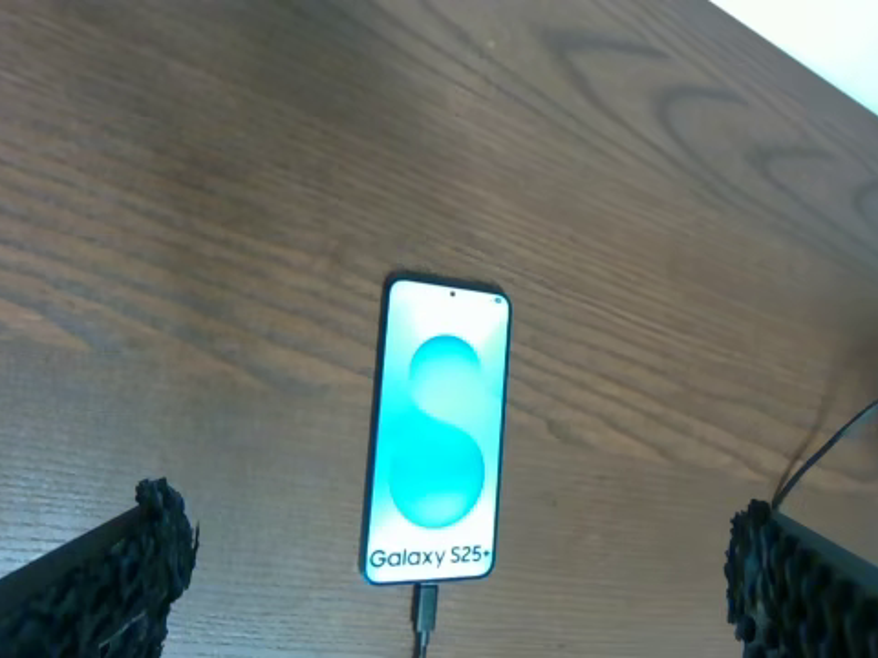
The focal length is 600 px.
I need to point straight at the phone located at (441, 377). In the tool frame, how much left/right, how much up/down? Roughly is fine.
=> It's 0.01 m left and 0.09 m down in the gripper's frame.
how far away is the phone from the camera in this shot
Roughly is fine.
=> Roughly 0.32 m from the viewpoint.
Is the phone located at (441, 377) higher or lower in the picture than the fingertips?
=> In the picture, the phone located at (441, 377) appears higher than the fingertips.
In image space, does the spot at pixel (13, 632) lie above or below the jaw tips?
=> The spot at pixel (13, 632) appears below the jaw tips in the camera image.
